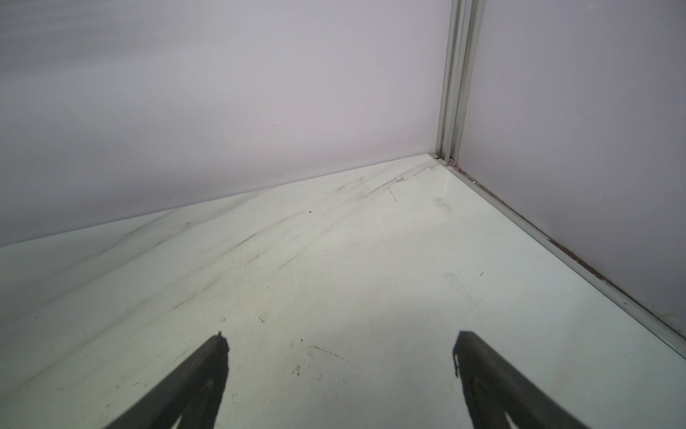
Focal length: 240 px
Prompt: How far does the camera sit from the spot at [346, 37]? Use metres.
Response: 0.352 metres

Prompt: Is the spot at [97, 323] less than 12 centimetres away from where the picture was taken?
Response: No

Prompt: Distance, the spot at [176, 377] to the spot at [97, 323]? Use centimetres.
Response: 25.2 centimetres

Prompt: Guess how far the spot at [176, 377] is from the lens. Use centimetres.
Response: 7.2 centimetres

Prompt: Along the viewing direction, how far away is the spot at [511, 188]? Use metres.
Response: 0.335 metres

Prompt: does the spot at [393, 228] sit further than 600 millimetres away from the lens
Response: No

